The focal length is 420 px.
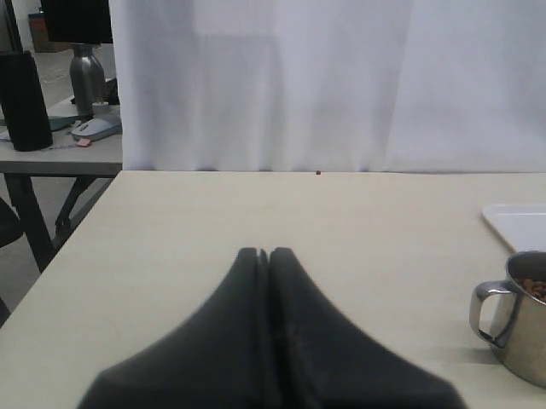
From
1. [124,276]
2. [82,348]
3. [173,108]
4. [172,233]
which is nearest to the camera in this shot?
[82,348]

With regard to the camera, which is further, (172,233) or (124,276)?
(172,233)

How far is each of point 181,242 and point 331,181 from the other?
264 mm

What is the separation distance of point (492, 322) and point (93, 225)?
46.3 centimetres

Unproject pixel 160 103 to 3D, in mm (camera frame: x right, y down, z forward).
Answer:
(-169, -126, 644)

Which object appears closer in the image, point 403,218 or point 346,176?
point 403,218

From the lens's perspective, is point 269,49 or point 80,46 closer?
point 269,49

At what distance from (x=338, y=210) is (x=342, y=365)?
1.718ft

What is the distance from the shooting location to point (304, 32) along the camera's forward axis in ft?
1.950

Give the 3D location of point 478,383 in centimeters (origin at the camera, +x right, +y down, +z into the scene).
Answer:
(16.2, 15.5, 33.3)

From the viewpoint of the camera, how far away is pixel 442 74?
24.57 inches

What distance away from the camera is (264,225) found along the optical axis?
1.784 feet

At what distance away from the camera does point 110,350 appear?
14.24 inches

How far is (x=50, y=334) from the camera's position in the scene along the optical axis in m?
0.379

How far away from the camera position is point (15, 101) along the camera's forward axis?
801 mm

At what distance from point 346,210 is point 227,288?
503mm

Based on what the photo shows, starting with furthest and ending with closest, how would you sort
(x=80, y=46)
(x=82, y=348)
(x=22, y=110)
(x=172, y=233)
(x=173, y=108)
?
(x=80, y=46), (x=22, y=110), (x=173, y=108), (x=172, y=233), (x=82, y=348)

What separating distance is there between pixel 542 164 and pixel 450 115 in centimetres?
18.3

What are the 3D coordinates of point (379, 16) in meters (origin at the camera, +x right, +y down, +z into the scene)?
(0.149, -0.234, 0.586)

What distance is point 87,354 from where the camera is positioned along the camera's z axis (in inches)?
14.13

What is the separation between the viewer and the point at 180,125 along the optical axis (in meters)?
0.660

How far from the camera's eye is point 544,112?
0.652 meters

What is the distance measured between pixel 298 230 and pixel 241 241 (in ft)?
0.248
